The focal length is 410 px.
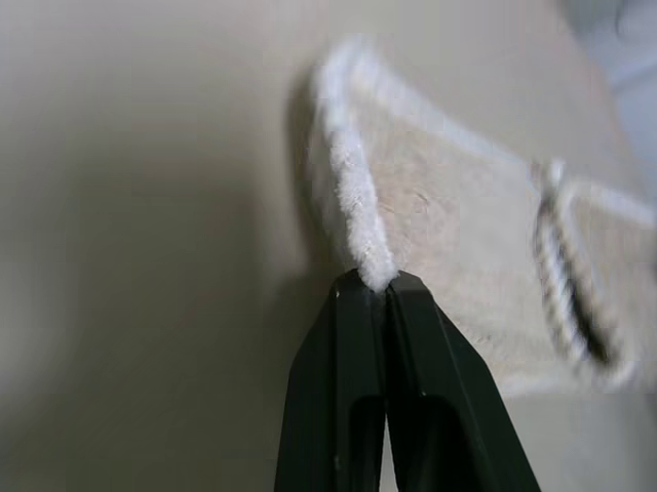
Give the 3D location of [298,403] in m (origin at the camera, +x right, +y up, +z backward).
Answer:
(-0.004, -0.024, -0.061)

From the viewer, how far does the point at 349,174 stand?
0.093m

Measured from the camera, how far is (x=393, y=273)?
84 mm

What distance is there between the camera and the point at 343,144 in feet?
0.330

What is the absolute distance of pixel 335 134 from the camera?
104mm

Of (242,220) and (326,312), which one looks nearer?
(326,312)

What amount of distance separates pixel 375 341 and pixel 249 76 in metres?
0.092

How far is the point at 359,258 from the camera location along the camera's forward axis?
84mm

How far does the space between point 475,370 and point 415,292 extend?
1.8 cm

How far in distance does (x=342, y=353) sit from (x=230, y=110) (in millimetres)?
79

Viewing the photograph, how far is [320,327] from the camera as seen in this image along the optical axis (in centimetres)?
7.2

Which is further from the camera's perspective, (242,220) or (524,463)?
(242,220)

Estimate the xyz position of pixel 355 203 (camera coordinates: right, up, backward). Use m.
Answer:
(0.006, 0.010, -0.089)

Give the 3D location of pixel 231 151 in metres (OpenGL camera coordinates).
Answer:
(-0.026, 0.026, -0.108)

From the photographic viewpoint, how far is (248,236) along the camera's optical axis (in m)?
0.103

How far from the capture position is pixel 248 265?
3.93 inches

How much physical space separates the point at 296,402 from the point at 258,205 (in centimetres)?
6.0

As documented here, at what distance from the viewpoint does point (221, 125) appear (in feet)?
0.358

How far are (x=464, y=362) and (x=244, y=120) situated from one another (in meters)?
0.086
